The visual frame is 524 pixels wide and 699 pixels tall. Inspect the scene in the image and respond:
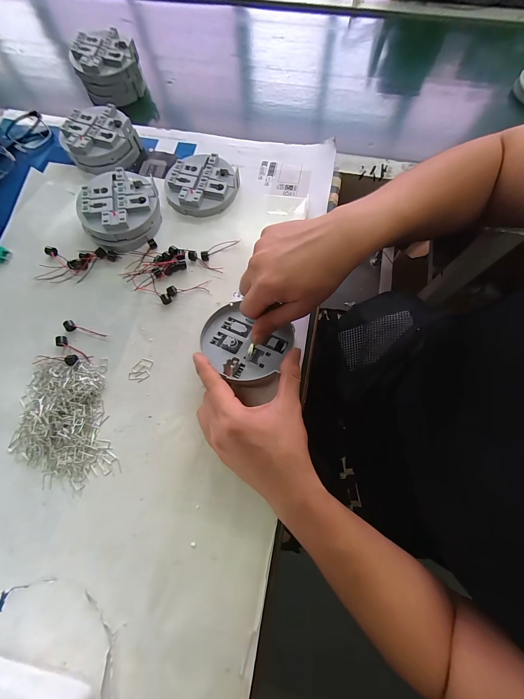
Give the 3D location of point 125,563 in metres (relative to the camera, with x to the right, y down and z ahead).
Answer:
(-0.133, 0.210, 0.259)

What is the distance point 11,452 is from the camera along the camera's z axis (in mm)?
292

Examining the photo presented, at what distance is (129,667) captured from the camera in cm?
22.9

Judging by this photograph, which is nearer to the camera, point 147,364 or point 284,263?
point 284,263

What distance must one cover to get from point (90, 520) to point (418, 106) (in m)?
1.05

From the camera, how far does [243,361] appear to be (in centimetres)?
29.1

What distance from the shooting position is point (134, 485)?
279 millimetres

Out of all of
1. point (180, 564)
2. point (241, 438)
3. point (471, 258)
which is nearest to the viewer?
point (241, 438)

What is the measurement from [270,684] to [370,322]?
3.992 ft

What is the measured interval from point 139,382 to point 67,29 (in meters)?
1.02

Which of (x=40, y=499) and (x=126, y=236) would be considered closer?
(x=40, y=499)

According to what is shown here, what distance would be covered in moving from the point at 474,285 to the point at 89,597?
2.426 ft

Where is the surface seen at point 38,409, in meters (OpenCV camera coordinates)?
(-0.250, 0.067, 0.296)

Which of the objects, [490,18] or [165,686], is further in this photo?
[490,18]

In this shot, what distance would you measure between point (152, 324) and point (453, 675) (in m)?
0.43

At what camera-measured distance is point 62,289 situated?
1.152 feet

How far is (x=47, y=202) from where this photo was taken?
39.0 cm

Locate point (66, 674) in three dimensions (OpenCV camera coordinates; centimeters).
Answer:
(-16.9, 28.2, 22.9)

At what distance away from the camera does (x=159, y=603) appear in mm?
247

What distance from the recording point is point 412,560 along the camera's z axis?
270 millimetres

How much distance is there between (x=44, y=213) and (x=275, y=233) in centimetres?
36.3

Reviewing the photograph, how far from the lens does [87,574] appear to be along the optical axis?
0.26 m

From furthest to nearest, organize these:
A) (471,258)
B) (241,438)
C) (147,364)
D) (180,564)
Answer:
1. (471,258)
2. (147,364)
3. (180,564)
4. (241,438)
